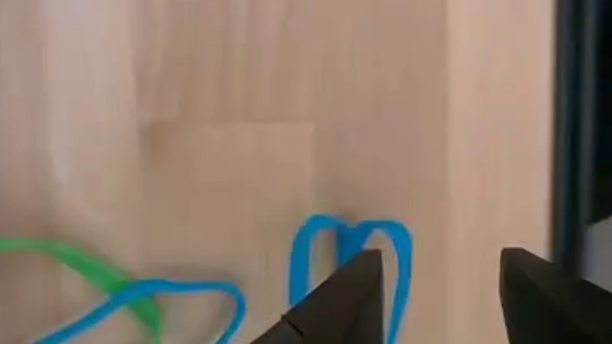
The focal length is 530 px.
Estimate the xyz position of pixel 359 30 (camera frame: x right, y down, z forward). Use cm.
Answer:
(1.6, -4.2, 15.9)

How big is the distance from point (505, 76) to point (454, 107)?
0.02 m

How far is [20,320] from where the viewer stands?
0.467 feet

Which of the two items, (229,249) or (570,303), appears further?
(229,249)

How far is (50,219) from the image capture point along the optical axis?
0.467ft

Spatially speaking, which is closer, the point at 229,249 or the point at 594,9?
the point at 229,249

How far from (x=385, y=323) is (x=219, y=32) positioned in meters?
0.10

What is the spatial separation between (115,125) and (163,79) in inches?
0.66

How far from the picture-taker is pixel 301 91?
15.6 centimetres

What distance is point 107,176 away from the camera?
0.14 meters

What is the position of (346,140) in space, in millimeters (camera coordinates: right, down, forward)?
(13, -9, 161)

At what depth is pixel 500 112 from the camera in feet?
0.58

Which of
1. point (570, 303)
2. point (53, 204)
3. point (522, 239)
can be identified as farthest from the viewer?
point (522, 239)

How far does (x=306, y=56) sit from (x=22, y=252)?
3.47 inches

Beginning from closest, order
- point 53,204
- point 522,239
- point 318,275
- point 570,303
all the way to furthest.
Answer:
point 570,303
point 53,204
point 318,275
point 522,239

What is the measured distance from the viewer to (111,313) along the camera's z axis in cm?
14.7

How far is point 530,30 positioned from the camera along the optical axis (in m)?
0.17

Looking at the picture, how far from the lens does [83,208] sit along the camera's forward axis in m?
0.14

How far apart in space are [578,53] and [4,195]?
0.596ft

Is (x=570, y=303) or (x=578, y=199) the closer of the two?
(x=570, y=303)

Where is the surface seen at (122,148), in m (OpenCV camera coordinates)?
(-0.046, -0.006, 0.145)

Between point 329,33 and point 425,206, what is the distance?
2.44 inches

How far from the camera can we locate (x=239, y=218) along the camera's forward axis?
15.5 cm
